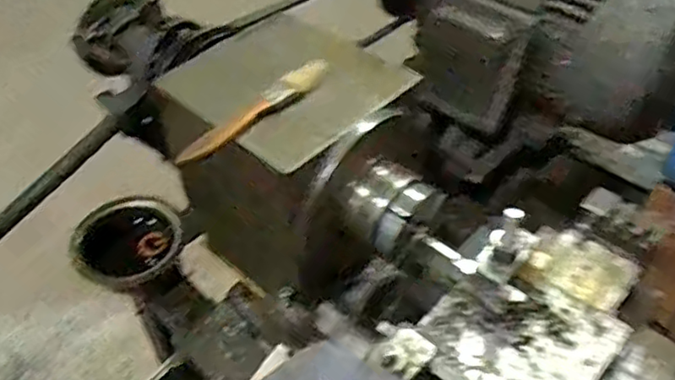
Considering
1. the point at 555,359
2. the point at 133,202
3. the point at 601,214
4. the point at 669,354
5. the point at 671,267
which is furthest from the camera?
the point at 133,202

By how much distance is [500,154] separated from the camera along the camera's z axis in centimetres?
76.1

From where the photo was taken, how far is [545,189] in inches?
37.31

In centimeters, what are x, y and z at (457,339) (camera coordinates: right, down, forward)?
(8.5, 10.7, 45.9)

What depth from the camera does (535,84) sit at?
2.308 feet

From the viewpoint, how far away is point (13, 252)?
4.477ft

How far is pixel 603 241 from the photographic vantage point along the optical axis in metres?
0.569

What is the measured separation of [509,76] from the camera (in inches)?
26.81

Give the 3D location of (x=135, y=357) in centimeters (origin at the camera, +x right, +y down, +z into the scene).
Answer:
(-49.5, 40.9, 150.7)

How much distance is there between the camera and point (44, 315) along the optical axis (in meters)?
1.511

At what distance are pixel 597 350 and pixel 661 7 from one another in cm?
37.1

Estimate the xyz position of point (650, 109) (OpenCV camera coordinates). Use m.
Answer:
(0.344, -0.090, 0.713)

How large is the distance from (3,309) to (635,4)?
1.437 meters

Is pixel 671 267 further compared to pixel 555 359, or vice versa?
pixel 671 267

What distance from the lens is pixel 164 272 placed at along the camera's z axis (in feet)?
2.396

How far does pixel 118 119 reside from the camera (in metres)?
0.614

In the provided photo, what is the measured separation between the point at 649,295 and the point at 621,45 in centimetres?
26.9

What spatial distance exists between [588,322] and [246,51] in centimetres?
40.5

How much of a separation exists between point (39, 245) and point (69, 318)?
0.804 ft

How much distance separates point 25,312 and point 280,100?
1.279 metres

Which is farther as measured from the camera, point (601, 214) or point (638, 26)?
point (638, 26)

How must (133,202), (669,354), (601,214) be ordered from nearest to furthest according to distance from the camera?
1. (669,354)
2. (601,214)
3. (133,202)
